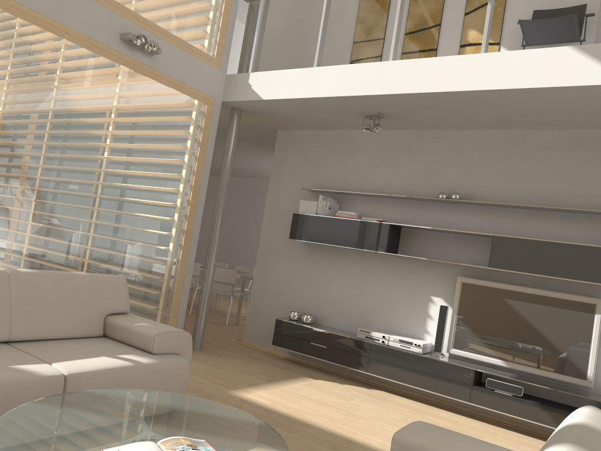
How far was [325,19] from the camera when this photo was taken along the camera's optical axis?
509cm

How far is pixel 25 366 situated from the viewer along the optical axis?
2675 mm

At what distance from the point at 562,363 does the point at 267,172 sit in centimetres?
699

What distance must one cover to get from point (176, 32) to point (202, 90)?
0.61m

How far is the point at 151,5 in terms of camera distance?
476cm

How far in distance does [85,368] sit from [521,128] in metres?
4.18

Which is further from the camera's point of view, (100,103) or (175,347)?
(100,103)

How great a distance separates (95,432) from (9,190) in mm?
2488

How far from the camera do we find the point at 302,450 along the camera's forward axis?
328 cm

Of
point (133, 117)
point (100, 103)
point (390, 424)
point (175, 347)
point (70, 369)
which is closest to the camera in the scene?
point (70, 369)

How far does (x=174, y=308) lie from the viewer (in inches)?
211

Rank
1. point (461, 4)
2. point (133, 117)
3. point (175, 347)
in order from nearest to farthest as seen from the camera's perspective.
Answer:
point (175, 347) < point (133, 117) < point (461, 4)

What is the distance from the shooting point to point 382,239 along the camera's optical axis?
5.24 metres

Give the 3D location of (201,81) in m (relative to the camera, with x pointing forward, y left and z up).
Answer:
(5.36, 1.02, 1.48)

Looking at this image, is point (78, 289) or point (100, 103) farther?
point (100, 103)

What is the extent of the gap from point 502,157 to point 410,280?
1495mm

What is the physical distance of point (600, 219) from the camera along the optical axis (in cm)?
446

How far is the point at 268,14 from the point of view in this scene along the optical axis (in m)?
6.91

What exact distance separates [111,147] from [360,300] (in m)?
2.94

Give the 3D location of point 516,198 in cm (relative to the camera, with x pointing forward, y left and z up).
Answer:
(487, -202, 25)

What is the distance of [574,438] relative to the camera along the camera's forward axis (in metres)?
1.40

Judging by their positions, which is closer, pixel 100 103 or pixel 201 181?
pixel 100 103

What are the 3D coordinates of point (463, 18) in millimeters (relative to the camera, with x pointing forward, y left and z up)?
(5392, -1687, 2143)
